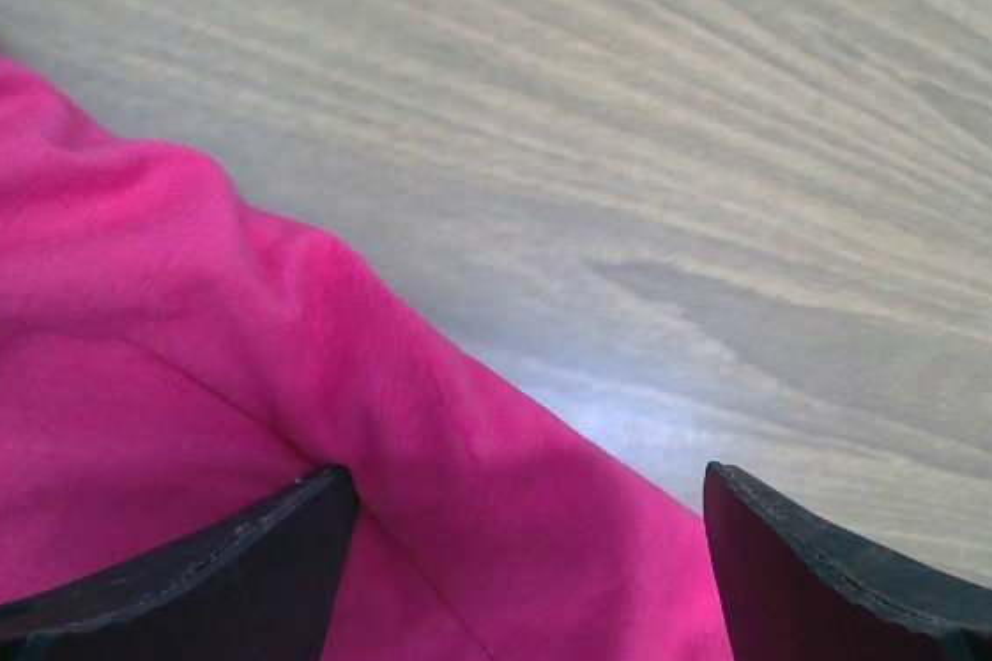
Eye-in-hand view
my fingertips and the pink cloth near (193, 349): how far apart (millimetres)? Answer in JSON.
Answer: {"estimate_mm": 72}
